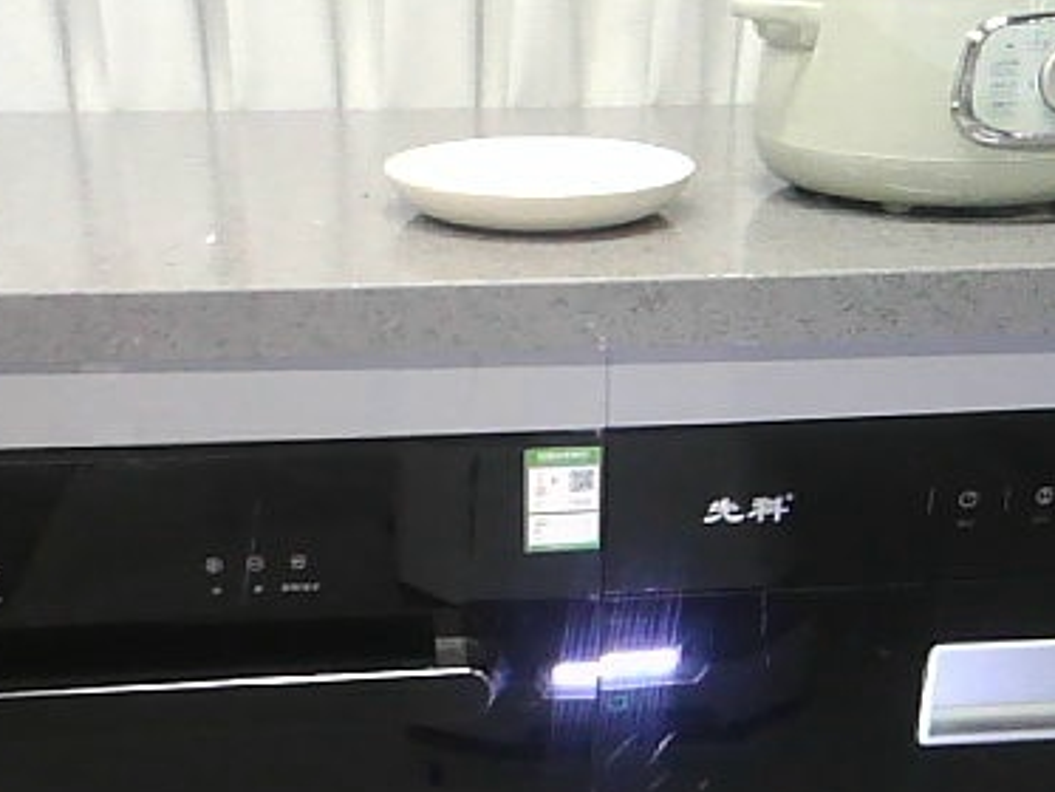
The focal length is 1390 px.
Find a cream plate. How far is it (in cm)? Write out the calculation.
Location: (519, 199)
Edges: (394, 183), (685, 183)
Size in pixels = 685 - 394 = 291 px
Actual size: about 17.5 cm
Depth = focal length * actual size / size in pixels = 1390 * 17.5 / 291 = 83.6 cm
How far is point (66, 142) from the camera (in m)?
1.140
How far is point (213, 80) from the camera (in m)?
1.290
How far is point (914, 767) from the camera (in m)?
0.918
